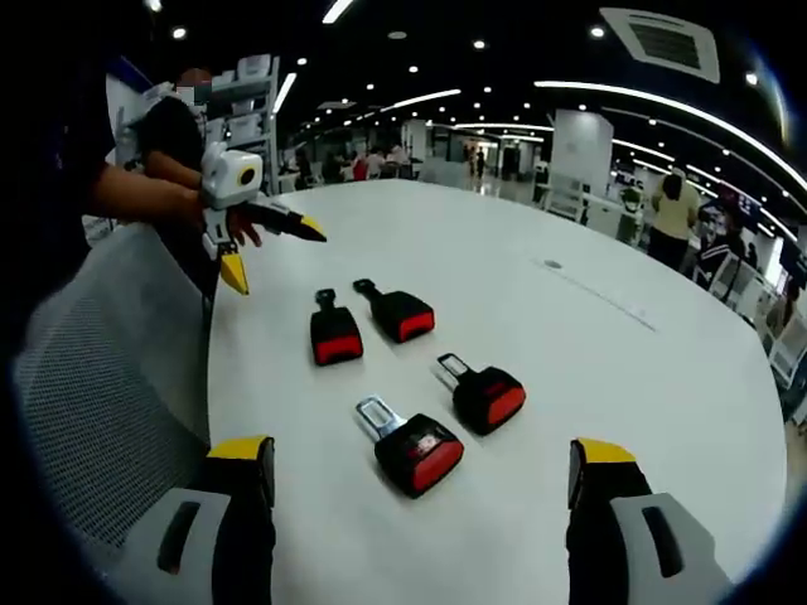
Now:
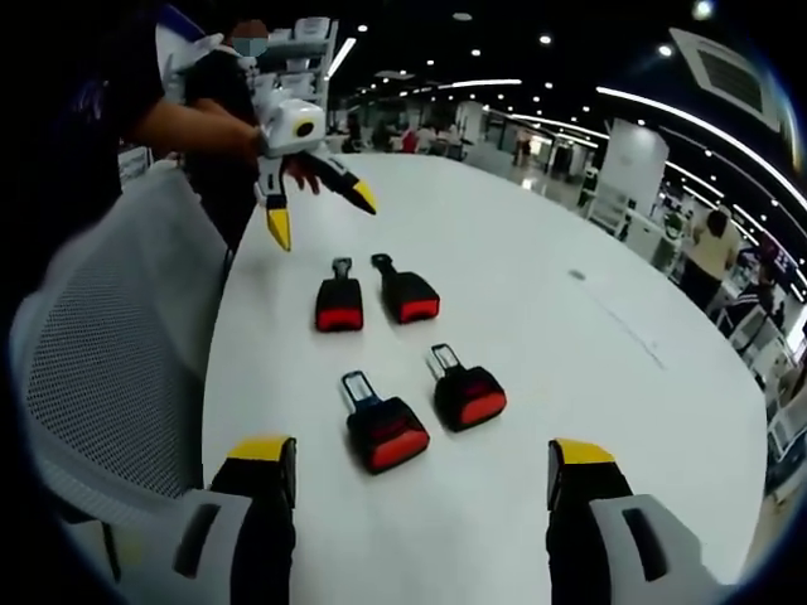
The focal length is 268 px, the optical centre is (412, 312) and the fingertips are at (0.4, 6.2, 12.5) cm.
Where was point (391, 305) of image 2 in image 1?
[386, 327]
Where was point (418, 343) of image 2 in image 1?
[422, 358]
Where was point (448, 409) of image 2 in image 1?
[469, 415]
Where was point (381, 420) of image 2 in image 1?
[410, 440]
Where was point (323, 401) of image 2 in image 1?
[342, 434]
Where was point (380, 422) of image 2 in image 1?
[410, 442]
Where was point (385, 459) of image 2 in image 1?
[424, 478]
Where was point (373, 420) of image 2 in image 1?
[403, 442]
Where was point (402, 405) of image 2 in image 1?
[428, 420]
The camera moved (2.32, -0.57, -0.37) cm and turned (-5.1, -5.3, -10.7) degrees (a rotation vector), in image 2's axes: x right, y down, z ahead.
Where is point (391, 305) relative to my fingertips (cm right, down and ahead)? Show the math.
Same point in image 1: (386, 327)
Lens distortion: small
Without the rotation = (386, 327) rotated by (5.1, 5.3, 10.7) degrees = (411, 300)
Parallax in x = 411 - 391 = 20 px
Pixels from centre = 411 - 412 = -1 px
Depth = (focal length * move right - pixels from centre * move ahead) / parallax = (268 * 2.32 - (-1) * (-0.37)) / 20 = (621.76 - 0.37) / 20 = 621.39 / 20 = 31.1 cm
Right of the camera = (x - centre x) * depth / focal length = (391 - 412) * 31.1 / 268 = -2.4 cm
Down from the camera = (y - centre y) * depth / focal length = (305 - 312) * 31.1 / 268 = -0.8 cm
From the fingertips = (right, down, depth) - fingertips = (-2.4, -0.8, 31.1) - (0.4, 6.2, 12.5) = (-2.8, -7.0, 18.6) cm
Between the fingers? no
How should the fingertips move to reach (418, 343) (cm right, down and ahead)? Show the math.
Same point in image 1: (422, 358)
Lens distortion: small
Without the rotation = (422, 358) rotated by (5.1, 5.3, 10.7) degrees = (440, 337)
Parallax in x = 440 - 418 = 22 px
Pixels from centre = 440 - 412 = 28 px
Depth = (focal length * move right - pixels from centre * move ahead) / parallax = (268 * 2.32 - 28 * (-0.37)) / 22 = (621.76 - (-10.36)) / 22 = 632.12 / 22 = 28.7 cm
Right of the camera = (x - centre x) * depth / focal length = (418 - 412) * 28.7 / 268 = 0.6 cm
Down from the camera = (y - centre y) * depth / focal length = (343 - 312) * 28.7 / 268 = 3.3 cm
From the fingertips = (right, down, depth) - fingertips = (0.6, 3.3, 28.7) - (0.4, 6.2, 12.5) = (0.2, -2.9, 16.2) cm
Between the fingers? no
